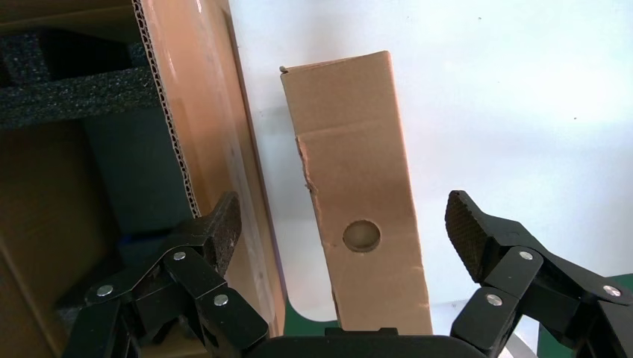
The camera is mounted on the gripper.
Prompt: Point (137, 101) and point (569, 87): how much farther off is the second one in mm? Leave out the unit.
Response: 79

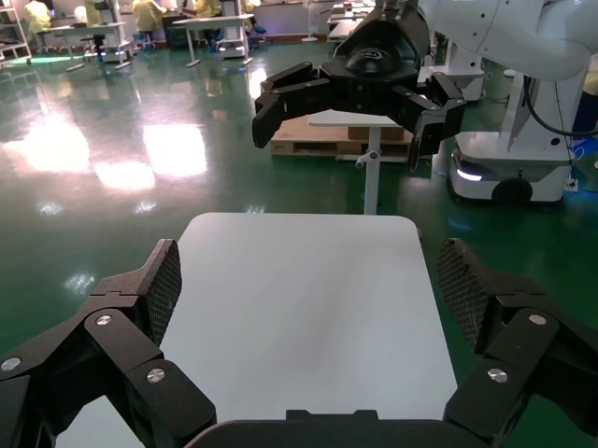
Prompt: Point (221, 296) and point (354, 242): how much farther off is the second one in mm? Leave out the unit.
Response: 183

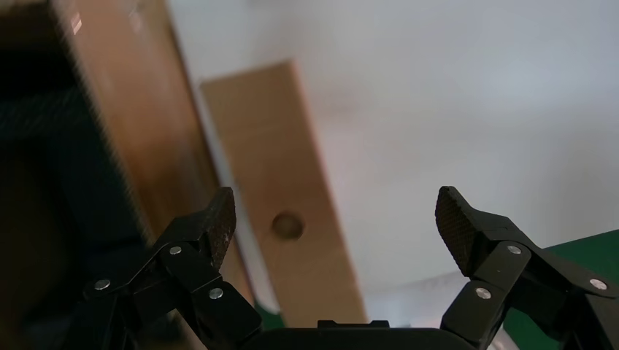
Prompt: Point (328, 64) and point (436, 161): how much farther off is the second one in mm? Leave out the unit.
Response: 62

